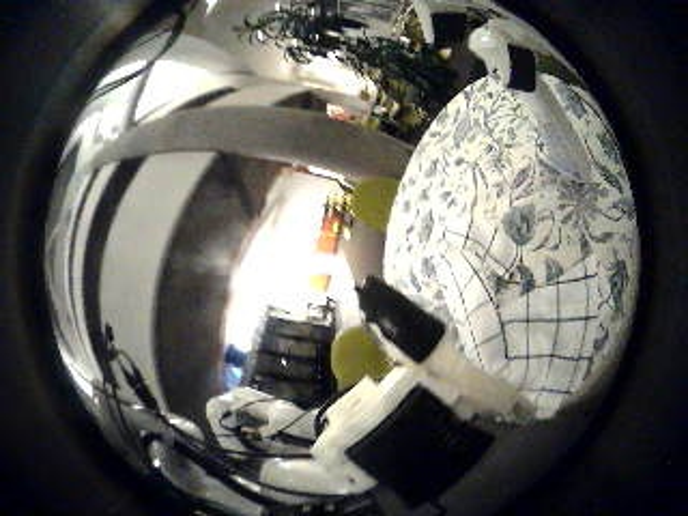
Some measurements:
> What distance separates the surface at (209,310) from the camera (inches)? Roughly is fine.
~74 inches
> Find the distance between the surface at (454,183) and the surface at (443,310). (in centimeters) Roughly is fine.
~36 centimeters
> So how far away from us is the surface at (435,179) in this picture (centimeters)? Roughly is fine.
~49 centimeters
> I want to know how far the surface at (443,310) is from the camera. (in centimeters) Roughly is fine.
~36 centimeters
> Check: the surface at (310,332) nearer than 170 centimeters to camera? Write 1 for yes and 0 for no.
0
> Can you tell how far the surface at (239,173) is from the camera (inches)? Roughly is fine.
~72 inches
